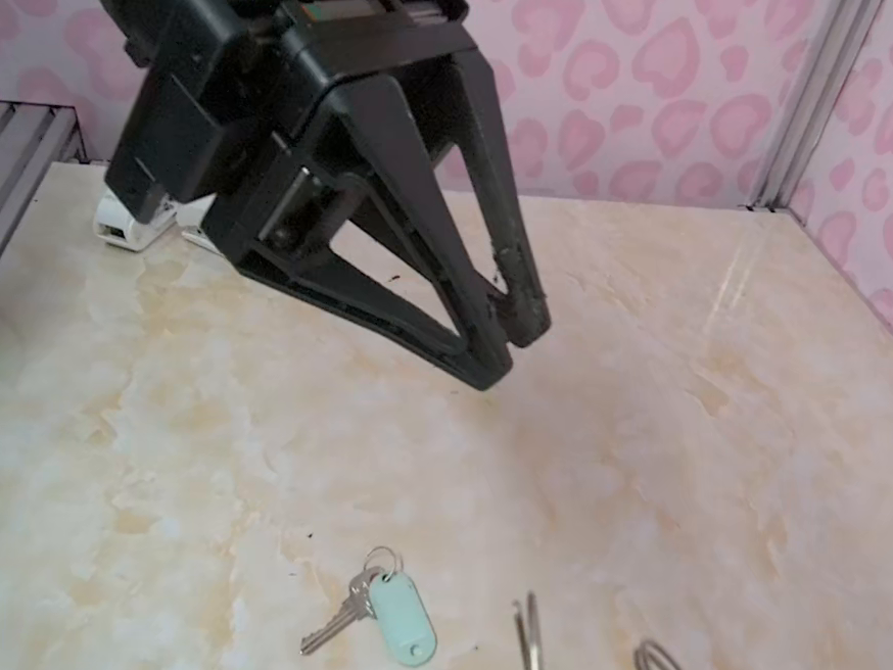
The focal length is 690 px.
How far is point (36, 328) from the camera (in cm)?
42.6
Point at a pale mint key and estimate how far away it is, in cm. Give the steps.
Location: (396, 600)
Edges: (384, 576), (421, 664)
Size in pixels = √((421 − 384)² + (664 − 576)²) = 95 px
Real size ≈ 4.5 cm
Distance from the camera = focal length × real size ÷ size in pixels = 690 × 4.5 ÷ 95 = 32.7 cm
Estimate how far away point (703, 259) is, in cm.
65.6
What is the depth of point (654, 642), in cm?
36.0
